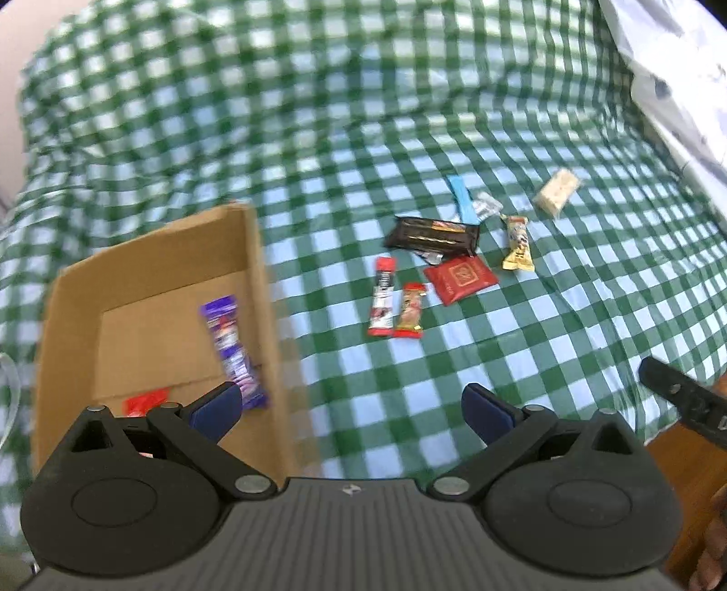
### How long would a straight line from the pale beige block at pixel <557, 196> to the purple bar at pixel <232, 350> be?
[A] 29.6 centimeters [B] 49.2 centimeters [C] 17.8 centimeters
[B] 49.2 centimeters

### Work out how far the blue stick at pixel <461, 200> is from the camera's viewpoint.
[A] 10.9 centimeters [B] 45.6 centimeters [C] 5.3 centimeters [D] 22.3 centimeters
[B] 45.6 centimeters

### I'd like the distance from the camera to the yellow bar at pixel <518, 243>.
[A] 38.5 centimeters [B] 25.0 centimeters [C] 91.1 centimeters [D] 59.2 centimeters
[A] 38.5 centimeters

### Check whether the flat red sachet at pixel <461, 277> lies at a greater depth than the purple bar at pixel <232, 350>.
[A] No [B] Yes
[B] Yes

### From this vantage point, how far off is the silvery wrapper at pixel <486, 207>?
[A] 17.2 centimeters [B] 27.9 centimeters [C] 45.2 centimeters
[C] 45.2 centimeters

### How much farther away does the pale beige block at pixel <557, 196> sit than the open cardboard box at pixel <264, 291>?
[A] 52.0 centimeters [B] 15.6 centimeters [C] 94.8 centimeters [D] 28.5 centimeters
[B] 15.6 centimeters

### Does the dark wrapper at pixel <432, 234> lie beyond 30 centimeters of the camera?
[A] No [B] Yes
[B] Yes

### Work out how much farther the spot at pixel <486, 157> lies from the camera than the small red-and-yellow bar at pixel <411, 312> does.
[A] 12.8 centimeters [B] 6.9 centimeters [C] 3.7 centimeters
[A] 12.8 centimeters

